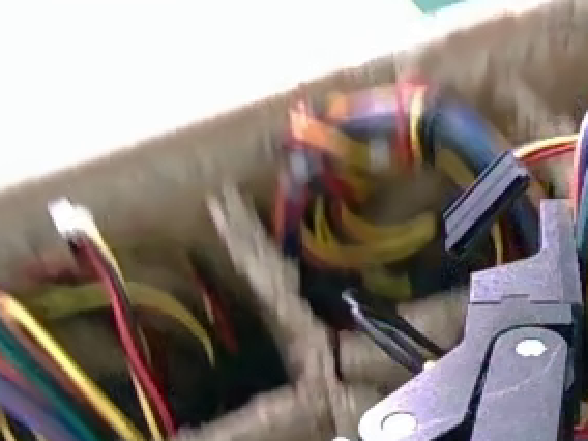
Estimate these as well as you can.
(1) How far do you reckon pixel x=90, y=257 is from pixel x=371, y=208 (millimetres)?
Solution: ~90 mm
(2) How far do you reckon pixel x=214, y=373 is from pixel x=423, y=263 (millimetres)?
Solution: ~73 mm
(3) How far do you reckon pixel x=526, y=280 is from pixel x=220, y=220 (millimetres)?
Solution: ~152 mm
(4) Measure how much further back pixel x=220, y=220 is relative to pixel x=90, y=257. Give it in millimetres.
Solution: ~44 mm
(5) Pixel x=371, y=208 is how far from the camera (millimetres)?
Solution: ~284 mm
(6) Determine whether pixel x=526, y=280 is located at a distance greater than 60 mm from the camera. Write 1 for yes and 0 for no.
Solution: 1
